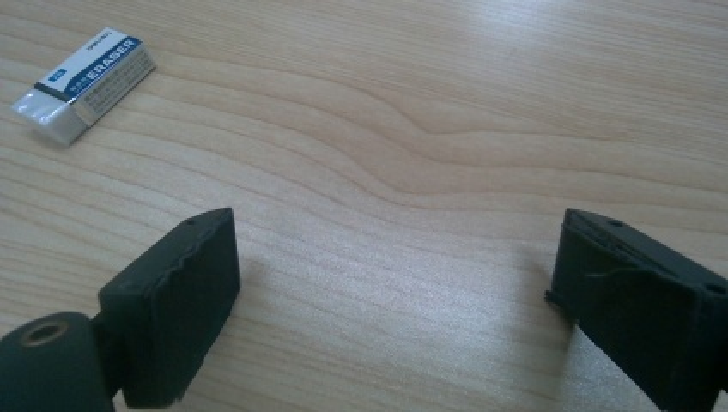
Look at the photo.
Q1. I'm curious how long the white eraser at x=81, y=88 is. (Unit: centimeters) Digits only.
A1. 4.3

